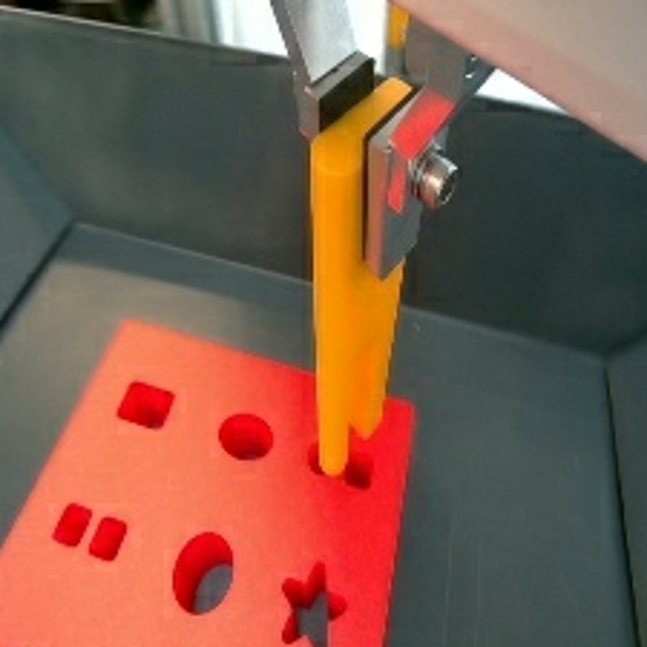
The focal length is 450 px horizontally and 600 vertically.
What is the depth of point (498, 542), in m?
0.32
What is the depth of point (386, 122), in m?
0.13
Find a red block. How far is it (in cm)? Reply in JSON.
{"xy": [179, 527], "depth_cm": 27.4}
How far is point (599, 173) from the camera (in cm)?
32.5
